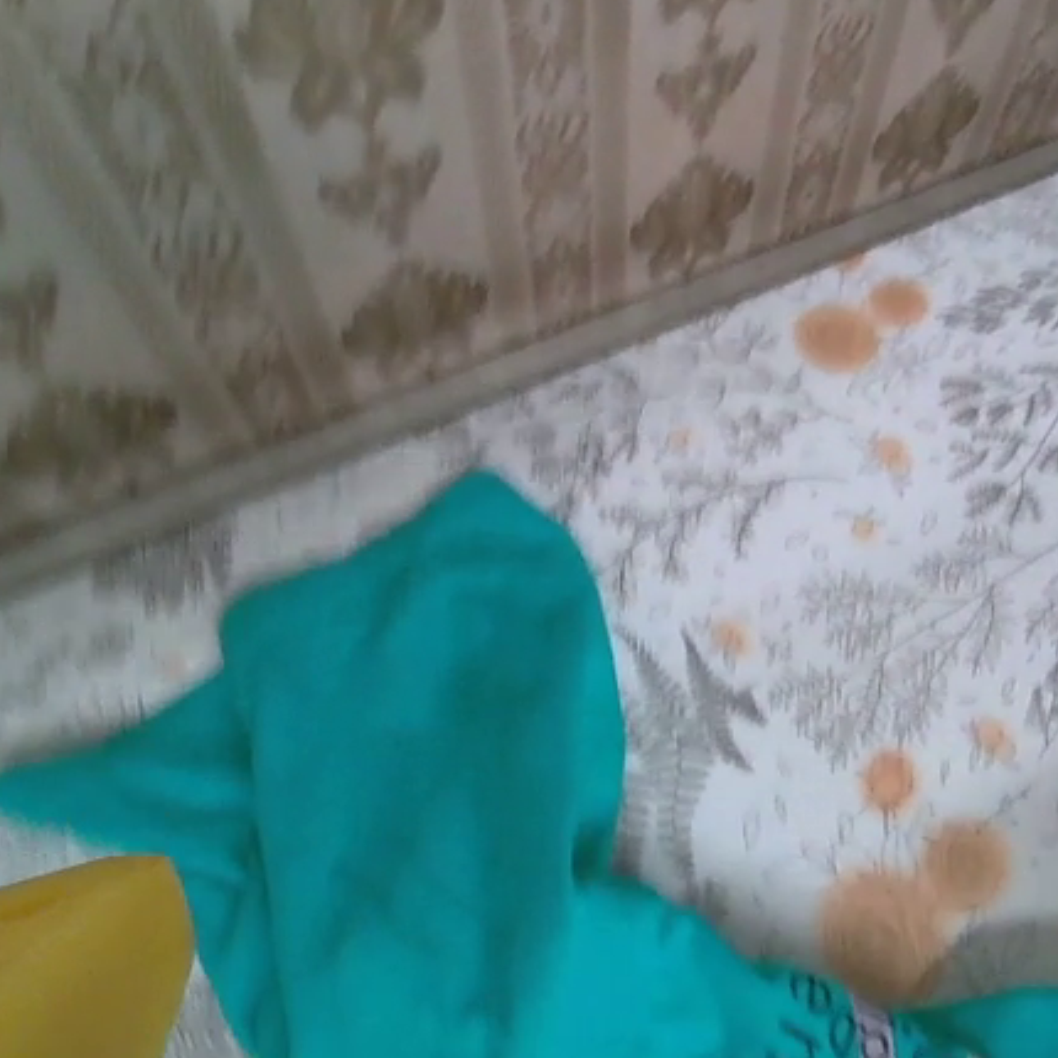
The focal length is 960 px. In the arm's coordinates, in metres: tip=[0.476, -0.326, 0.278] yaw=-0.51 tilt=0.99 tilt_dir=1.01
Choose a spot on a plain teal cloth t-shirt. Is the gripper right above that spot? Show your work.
Plain teal cloth t-shirt: at (382, 798)
Where the gripper would land: (618, 1039)
Gap right in the image ≈ -0.079 m
Gap up in the image ≈ 0.073 m
Image right, in the arm's axes = (cos(yaw), sin(yaw)) = (cos(-0.51), sin(-0.51)) = (0.873, -0.488)
Image up, in the arm's axes = (-sin(yaw), cos(yaw)) = (0.488, 0.873)
Move = gap right × image right + gap up × image up = -0.079 × (0.873, -0.488) + 0.073 × (0.488, 0.873) = (-0.033, 0.102) m
Goal = tip + move = (0.476, -0.326) + (-0.033, 0.102) = (0.443, -0.224) m
Length of the move = √((-0.033)² + 0.102²) = 0.107 m
Lined up (within 0.02 m)? 0.107 ≥ 0.02, so no
